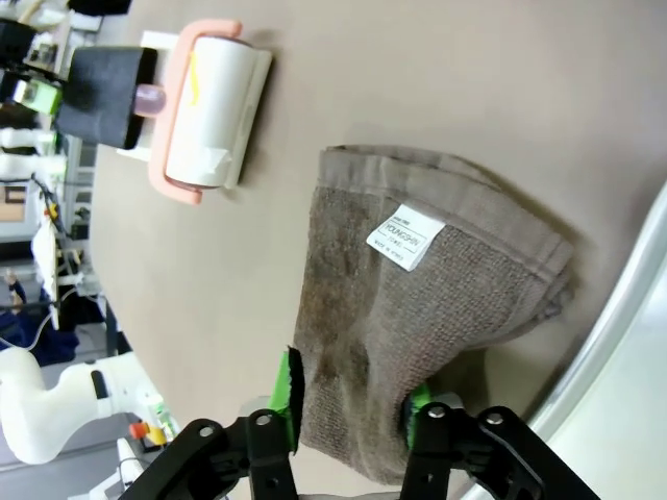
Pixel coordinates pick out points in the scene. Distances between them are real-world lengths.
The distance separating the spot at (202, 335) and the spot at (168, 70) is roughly 24.3 cm.
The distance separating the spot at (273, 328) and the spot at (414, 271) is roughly 15.9 cm.
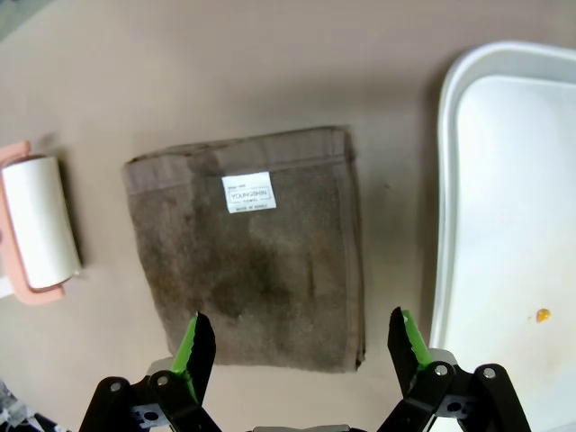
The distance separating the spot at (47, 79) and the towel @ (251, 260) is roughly 25.2 cm.
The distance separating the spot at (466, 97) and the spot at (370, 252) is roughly 11.3 cm.
